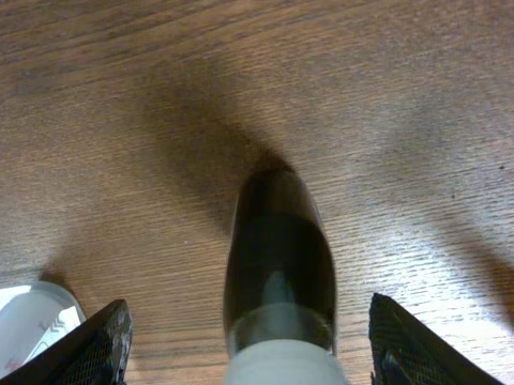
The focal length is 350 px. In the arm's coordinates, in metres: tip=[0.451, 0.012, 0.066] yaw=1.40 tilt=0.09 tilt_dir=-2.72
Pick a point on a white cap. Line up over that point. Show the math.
White cap: pixel (278, 362)
Going straight down, the gripper lands at: (236, 318)
Offset right in the picture ≈ 0.010 m
Offset up in the picture ≈ 0.007 m (measured parallel to the ground, though from here the point appears below the landing spot)
Picture right, in the arm's axes = (cos(yaw), sin(yaw)) = (cos(1.40), sin(1.40)) = (0.170, 0.985)
Picture up, in the arm's axes = (-sin(yaw), cos(yaw)) = (-0.985, 0.170)
Move = offset right × picture right + offset up × picture up = 0.010 × (0.170, 0.985) + 0.007 × (-0.985, 0.170) = (-0.005, 0.011) m
Goal = tip + move = (0.451, 0.012) + (-0.005, 0.011) = (0.446, 0.023) m
Distance to move = √((-0.005)² + 0.011²) = 0.012 m
Lined up before moving (within 0.02 m)? 0.012 < 0.02, so yes
